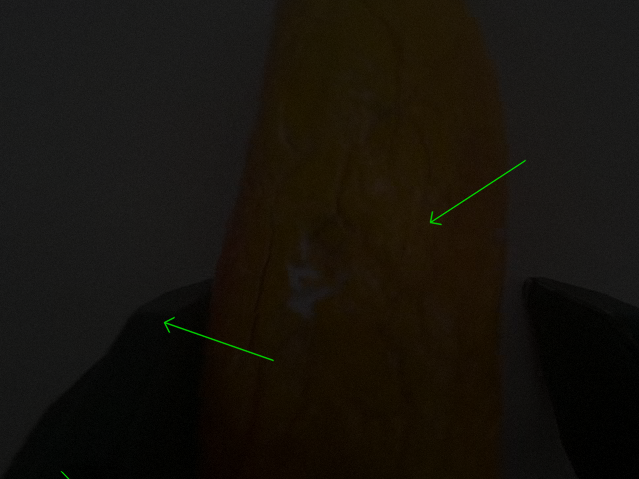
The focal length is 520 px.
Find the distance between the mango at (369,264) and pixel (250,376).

2.0 cm

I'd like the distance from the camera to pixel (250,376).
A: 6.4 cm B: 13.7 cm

A

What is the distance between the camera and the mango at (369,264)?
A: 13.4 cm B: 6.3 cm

B

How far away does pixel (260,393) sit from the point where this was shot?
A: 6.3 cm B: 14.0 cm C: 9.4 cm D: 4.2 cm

A

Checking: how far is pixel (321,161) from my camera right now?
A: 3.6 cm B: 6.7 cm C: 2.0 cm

B

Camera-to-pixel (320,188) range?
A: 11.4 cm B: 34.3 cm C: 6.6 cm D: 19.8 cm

C

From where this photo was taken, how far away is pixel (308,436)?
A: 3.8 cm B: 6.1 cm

B

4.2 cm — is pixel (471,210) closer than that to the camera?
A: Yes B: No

B

